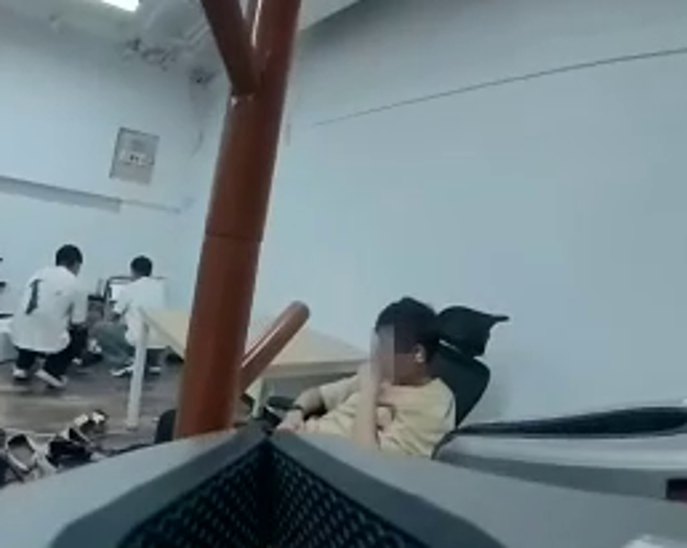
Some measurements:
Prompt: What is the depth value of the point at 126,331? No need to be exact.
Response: Depth: 307cm.

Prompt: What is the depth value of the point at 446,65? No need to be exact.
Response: Depth: 214cm.

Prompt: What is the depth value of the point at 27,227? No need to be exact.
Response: Depth: 319cm.

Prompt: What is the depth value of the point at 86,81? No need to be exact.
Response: Depth: 330cm.

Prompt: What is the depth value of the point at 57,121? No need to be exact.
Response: Depth: 318cm.

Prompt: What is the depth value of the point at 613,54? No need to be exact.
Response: Depth: 152cm.

